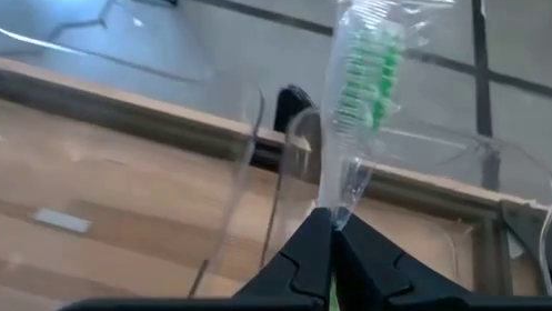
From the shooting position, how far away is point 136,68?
1.486m

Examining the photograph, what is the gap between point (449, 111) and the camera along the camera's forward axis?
1504 millimetres

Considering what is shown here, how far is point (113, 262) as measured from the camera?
0.266 m

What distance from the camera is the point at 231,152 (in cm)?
32.4

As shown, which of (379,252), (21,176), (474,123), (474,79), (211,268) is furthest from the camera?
(474,79)

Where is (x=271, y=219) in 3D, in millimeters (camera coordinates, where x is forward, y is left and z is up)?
(294, 3, -52)

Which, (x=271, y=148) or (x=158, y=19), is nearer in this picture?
(x=271, y=148)

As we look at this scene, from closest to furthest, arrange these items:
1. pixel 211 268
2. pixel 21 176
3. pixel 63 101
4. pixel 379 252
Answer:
1. pixel 379 252
2. pixel 211 268
3. pixel 21 176
4. pixel 63 101

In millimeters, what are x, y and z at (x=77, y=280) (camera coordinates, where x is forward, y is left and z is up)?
(258, 138, -87)

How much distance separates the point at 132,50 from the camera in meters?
1.553

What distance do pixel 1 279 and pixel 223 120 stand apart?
0.197 meters

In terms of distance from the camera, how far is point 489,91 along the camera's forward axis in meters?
1.603

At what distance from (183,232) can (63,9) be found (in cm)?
176.6

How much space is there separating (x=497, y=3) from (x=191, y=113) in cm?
234.3

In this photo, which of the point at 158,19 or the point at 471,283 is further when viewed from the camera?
the point at 158,19

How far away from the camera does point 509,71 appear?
1695 mm

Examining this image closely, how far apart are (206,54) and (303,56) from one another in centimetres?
42.7

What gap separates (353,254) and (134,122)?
0.949ft

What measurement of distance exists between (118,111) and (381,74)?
0.872 feet

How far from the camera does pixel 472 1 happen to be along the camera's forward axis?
200.3 centimetres

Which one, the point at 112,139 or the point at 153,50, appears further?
the point at 153,50

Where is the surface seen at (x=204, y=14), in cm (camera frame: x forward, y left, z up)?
(172.0, 33.0, 65.9)

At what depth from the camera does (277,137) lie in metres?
0.334
